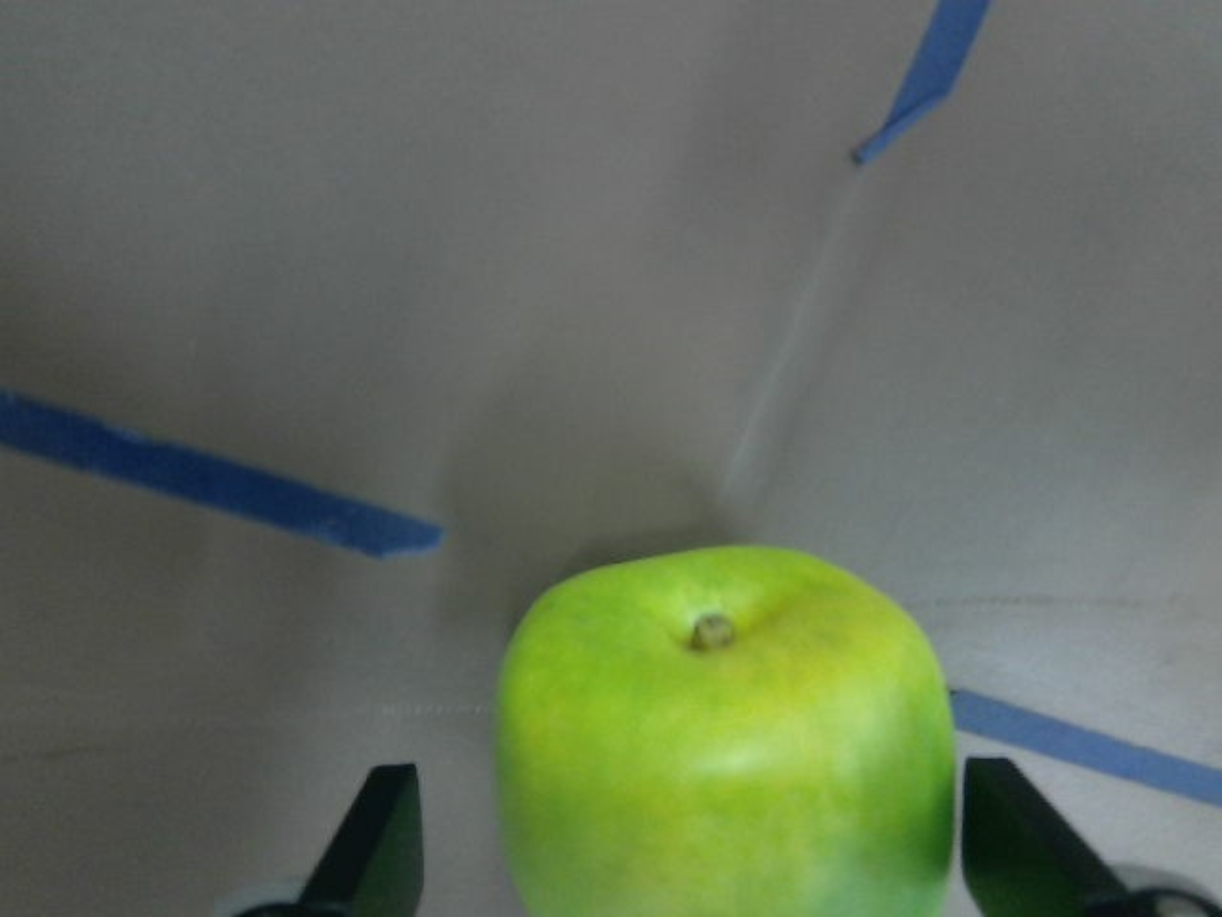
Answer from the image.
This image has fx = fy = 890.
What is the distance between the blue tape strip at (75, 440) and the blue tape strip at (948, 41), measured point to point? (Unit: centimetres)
It comes to 18.0 cm.
